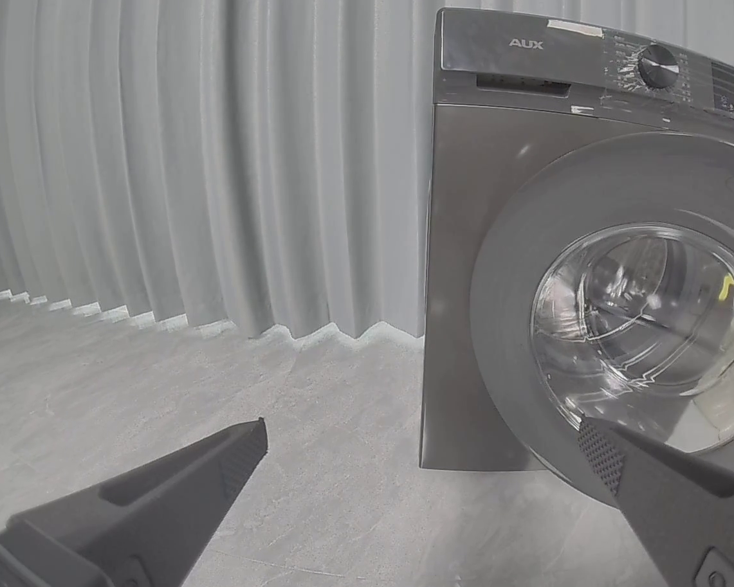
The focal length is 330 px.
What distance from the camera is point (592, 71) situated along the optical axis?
0.293 m

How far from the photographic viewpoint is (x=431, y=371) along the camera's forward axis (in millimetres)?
550

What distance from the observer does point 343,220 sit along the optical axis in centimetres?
98.6

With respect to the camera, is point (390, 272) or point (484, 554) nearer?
point (484, 554)

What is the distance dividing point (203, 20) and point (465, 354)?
1.122 meters

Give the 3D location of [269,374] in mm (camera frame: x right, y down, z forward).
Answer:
(-299, 250, 1019)

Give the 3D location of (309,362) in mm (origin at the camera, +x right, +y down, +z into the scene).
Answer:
(-183, 221, 1065)

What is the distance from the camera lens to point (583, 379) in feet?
1.627

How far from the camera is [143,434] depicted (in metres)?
0.787

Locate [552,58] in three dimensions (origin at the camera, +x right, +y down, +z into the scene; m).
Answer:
(0.217, -0.281, 0.300)

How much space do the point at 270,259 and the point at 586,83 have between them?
3.283 feet

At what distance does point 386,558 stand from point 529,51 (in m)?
0.825

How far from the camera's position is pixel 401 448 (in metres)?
0.761

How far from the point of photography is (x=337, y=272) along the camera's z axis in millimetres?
1086

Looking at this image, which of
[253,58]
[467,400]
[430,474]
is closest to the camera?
[467,400]

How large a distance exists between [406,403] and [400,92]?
2.779 ft

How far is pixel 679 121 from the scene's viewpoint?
0.291 meters

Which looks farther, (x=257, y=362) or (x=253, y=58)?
(x=257, y=362)

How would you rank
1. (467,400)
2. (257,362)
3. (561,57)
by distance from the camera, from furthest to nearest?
(257,362)
(467,400)
(561,57)

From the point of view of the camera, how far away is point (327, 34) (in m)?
0.747

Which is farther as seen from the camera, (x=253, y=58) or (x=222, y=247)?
(x=222, y=247)

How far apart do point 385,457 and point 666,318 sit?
0.647 metres

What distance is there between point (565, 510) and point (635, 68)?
2.611 feet
